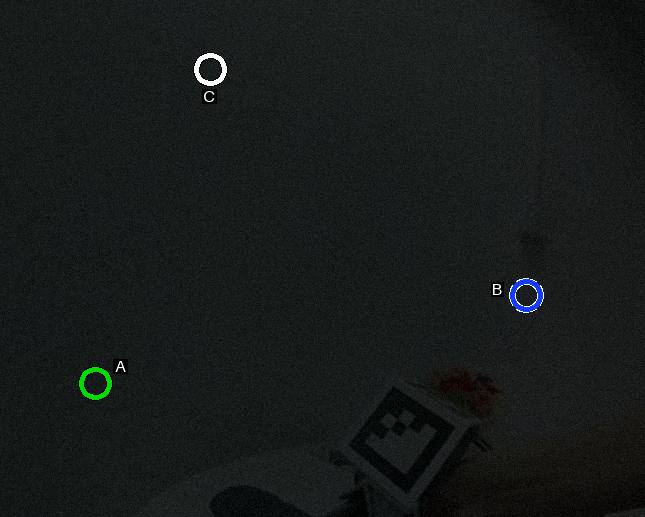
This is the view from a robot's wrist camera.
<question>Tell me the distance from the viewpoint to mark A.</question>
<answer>approximately 19.3 inches</answer>
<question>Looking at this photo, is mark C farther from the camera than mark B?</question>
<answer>nope</answer>
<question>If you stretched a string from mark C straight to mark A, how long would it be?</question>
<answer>approximately 24.8 inches</answer>
